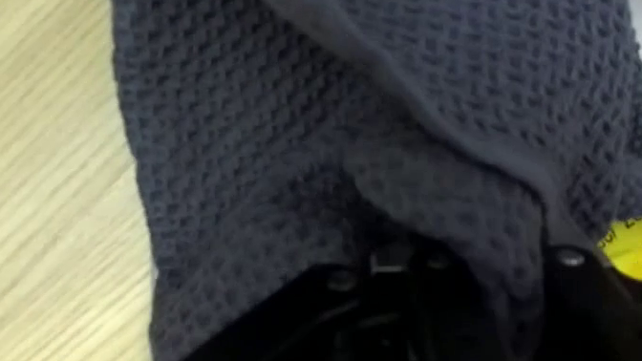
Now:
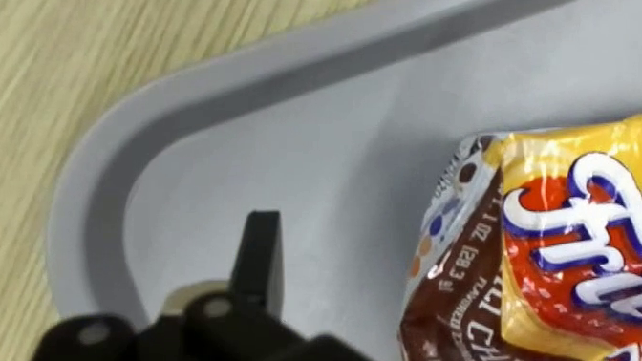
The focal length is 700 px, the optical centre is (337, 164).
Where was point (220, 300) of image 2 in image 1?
on the gripper
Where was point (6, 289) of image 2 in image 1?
out of view
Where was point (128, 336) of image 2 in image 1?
on the gripper
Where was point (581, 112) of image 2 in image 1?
out of view
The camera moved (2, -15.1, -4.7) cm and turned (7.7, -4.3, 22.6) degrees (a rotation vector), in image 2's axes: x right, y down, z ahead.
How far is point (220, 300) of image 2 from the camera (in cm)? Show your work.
Match in image 1: it moves with the camera, so can't triangulate
Depth: about 11.8 cm
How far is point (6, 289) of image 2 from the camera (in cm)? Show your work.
Match in image 1: out of view, so can't triangulate
Depth: about 22.8 cm
